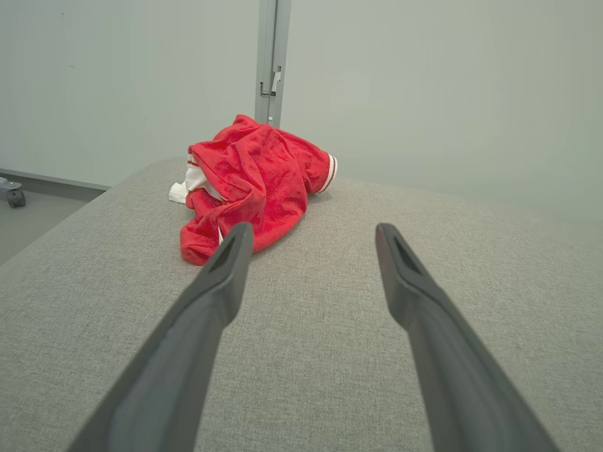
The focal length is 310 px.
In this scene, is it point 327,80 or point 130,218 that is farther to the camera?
point 327,80

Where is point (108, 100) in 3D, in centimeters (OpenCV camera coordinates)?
(-50.7, -32.9, 79.1)

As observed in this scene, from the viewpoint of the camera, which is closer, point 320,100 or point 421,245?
point 421,245

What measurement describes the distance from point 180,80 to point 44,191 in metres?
0.687

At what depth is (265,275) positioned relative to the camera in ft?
0.982

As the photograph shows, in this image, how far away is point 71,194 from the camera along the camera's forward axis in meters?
1.021

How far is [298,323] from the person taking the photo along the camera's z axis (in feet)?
0.865

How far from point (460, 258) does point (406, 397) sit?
0.201m

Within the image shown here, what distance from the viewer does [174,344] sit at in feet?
0.226

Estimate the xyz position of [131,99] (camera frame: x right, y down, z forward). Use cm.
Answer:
(-43.8, -32.7, 78.1)

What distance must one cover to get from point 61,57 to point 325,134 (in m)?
0.694

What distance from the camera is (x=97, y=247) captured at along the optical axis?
0.997 ft

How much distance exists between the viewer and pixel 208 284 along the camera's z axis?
3.31 inches

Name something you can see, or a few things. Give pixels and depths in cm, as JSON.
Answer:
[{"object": "red garment", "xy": [254, 184], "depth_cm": 31.1}]

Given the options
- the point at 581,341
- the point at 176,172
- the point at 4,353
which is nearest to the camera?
the point at 4,353

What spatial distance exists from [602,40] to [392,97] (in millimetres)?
443

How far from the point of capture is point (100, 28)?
69.8 centimetres

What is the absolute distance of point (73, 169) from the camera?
0.915 meters
